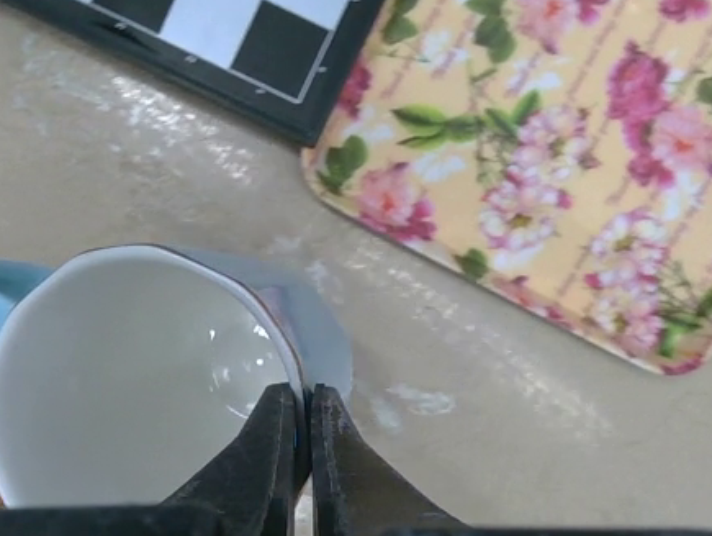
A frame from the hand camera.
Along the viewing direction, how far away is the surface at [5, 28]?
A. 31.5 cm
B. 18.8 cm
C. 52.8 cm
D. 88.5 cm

A. 31.5 cm

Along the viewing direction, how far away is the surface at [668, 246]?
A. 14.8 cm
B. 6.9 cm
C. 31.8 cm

C. 31.8 cm

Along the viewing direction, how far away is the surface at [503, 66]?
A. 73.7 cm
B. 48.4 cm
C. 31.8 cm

C. 31.8 cm

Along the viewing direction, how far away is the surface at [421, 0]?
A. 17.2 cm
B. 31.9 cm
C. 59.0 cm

B. 31.9 cm

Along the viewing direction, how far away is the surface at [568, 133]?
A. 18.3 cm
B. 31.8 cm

B. 31.8 cm

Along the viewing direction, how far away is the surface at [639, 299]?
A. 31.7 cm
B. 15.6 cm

A. 31.7 cm

